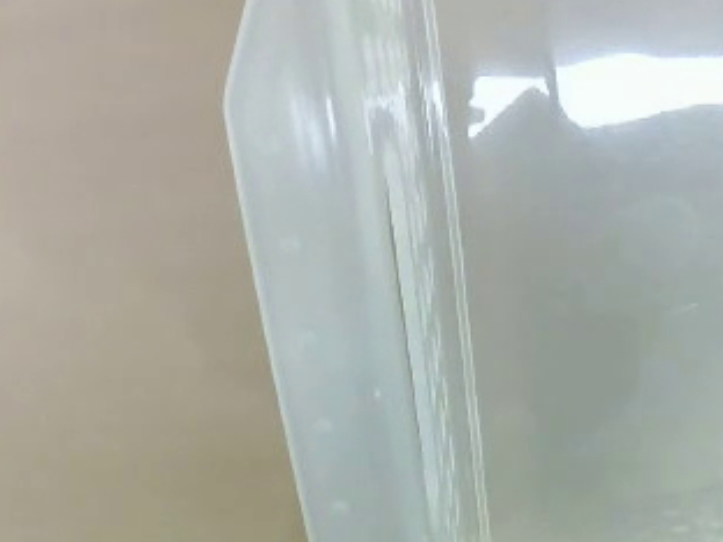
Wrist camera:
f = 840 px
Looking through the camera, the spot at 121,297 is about 19 cm away.
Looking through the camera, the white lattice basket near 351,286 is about 9 cm away.
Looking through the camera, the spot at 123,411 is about 20 cm away.
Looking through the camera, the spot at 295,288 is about 9 cm away.
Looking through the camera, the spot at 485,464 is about 20 cm away.
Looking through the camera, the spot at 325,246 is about 9 cm away.
